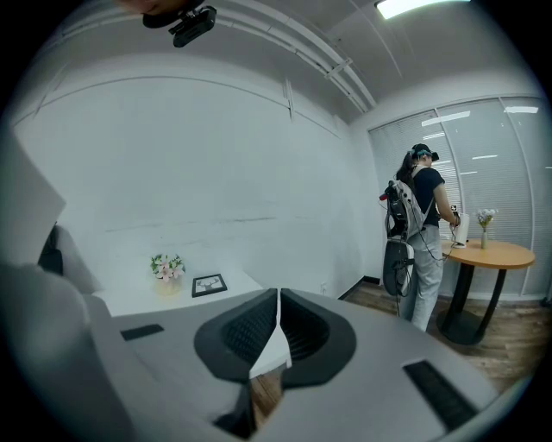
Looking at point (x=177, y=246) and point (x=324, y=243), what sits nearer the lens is point (x=177, y=246).
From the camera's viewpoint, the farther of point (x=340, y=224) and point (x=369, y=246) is point (x=369, y=246).
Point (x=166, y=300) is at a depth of 39.3 centimetres.
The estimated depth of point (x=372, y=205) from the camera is 163.9 centimetres.
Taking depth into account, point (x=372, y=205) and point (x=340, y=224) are 78.7 centimetres apart.
